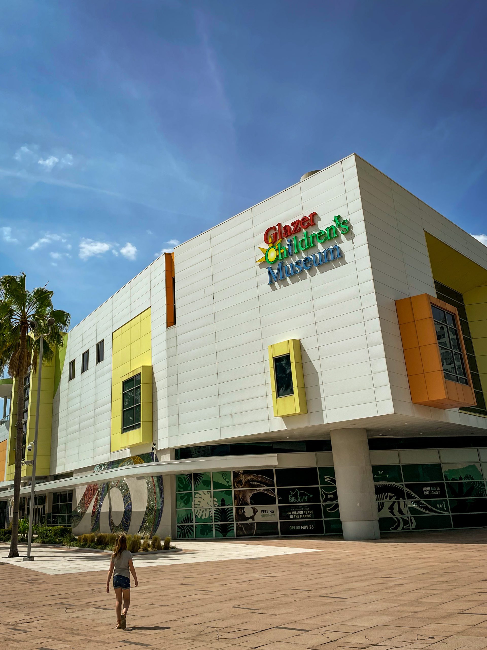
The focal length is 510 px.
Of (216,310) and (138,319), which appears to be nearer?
(216,310)

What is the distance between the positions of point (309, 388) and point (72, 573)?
538 inches

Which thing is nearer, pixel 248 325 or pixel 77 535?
pixel 248 325

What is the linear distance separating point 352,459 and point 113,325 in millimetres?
24908

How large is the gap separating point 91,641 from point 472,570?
997cm

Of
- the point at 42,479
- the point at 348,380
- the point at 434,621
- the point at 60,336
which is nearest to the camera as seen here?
the point at 434,621

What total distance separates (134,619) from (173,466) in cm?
1959

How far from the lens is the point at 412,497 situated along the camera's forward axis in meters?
30.7

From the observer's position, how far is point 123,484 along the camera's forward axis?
3722 cm

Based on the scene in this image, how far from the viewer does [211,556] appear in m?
21.3

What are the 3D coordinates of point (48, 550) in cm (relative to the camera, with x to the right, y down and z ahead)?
(-1112, 1284, 2933)

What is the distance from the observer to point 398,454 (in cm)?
3112

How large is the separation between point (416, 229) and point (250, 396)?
1403cm

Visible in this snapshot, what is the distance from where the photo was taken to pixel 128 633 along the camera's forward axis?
28.7 ft

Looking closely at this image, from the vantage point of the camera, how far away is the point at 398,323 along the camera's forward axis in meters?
25.8

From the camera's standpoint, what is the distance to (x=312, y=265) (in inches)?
1083

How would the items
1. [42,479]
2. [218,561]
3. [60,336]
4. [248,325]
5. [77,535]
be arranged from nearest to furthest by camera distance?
1. [218,561]
2. [248,325]
3. [60,336]
4. [77,535]
5. [42,479]

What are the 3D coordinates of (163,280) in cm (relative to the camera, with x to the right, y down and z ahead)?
(-563, -311, 3628)

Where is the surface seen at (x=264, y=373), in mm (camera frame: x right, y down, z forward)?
(1148, 2684, 28562)

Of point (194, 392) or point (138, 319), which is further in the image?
point (138, 319)

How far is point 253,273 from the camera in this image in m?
30.4

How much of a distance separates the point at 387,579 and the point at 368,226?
17627 mm

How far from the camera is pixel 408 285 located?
1094 inches
